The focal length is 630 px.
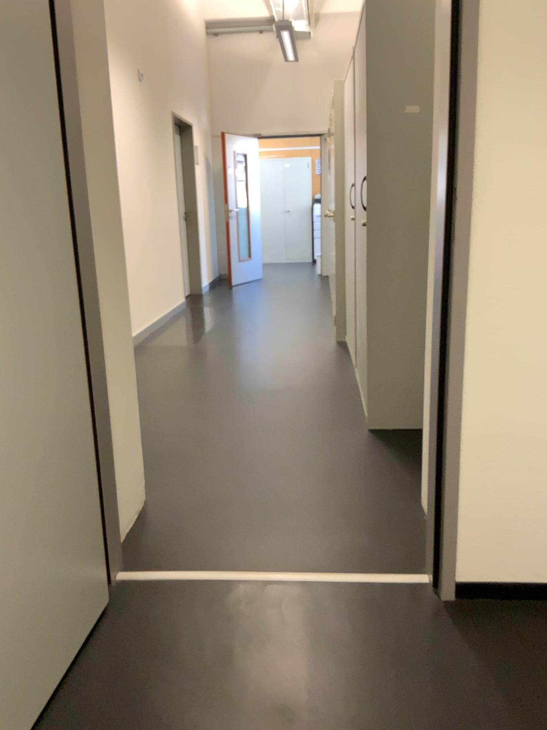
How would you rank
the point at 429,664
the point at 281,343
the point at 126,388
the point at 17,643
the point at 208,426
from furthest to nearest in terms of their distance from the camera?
the point at 281,343 > the point at 208,426 > the point at 126,388 > the point at 429,664 > the point at 17,643

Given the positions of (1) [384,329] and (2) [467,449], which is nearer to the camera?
(2) [467,449]

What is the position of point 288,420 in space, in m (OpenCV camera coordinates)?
(0.07, 0.28, 3.16)

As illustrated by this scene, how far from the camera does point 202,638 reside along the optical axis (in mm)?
1574

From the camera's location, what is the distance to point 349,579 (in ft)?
5.90

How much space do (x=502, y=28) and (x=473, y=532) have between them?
121cm

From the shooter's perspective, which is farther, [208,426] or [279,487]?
[208,426]

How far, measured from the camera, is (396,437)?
114 inches

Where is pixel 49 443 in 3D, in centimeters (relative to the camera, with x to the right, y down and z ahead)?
(-48, 17, 137)

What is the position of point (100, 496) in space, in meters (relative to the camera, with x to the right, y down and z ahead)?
(-0.46, 0.35, 1.69)

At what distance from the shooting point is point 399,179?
2692 mm

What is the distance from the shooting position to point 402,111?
8.56ft

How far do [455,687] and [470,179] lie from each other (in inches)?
44.4

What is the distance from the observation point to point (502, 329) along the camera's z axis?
1.52 metres

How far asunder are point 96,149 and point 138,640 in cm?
134

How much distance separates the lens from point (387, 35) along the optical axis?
8.45 ft

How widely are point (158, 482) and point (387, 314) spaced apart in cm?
124

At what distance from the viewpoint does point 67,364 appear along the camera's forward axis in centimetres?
147

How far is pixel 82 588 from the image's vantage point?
5.09 ft

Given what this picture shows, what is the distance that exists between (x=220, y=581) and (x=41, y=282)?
0.98 meters

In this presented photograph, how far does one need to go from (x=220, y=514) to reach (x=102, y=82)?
1.44m

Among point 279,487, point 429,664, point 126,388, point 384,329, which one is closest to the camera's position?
point 429,664

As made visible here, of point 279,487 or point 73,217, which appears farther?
point 279,487
